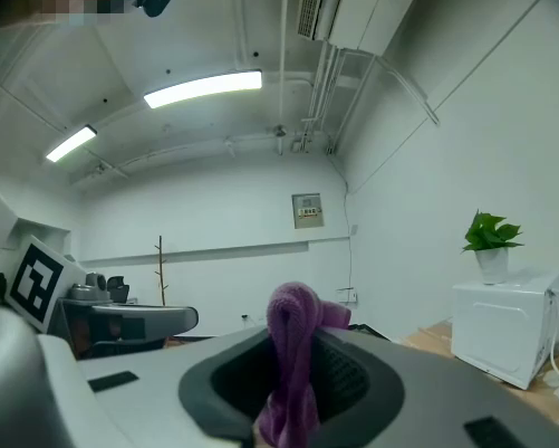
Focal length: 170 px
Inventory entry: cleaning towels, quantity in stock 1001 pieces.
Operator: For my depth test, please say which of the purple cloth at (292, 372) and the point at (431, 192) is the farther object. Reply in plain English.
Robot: The point at (431, 192) sits farther back.
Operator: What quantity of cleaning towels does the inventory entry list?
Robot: The entry lists 1001 pieces.
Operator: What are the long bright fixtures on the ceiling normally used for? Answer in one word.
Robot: Lighting
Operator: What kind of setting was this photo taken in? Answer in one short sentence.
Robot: It was taken indoors, in a room with white walls.
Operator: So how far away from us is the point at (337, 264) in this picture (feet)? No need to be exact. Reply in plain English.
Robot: Depth: 8 feet.
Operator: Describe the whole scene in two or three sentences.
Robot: A purple cloth is held up close to the camera, in front of a dark gripper and a pale surface. To the right, a green plant in a white pot sits on top of a white box-shaped appliance. Behind them is a white room with ceiling lights, exposed pipes, a wooden stand and a black-and-white square marker on the left.
